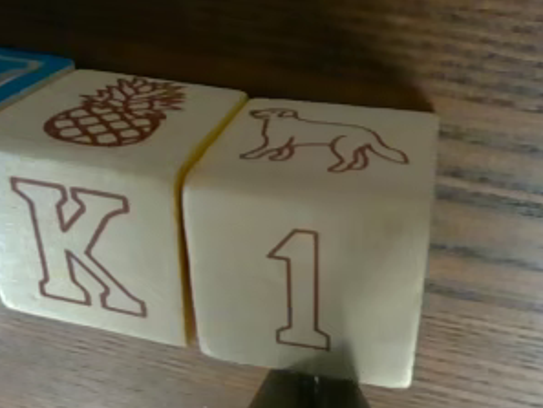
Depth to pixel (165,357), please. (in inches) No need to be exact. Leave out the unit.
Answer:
5
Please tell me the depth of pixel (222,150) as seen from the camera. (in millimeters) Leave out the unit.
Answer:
79
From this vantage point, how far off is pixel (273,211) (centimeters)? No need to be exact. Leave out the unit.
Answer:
7
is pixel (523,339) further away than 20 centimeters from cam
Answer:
no
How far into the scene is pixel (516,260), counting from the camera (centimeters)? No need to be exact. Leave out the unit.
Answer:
10
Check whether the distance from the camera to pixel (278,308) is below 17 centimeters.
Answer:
yes
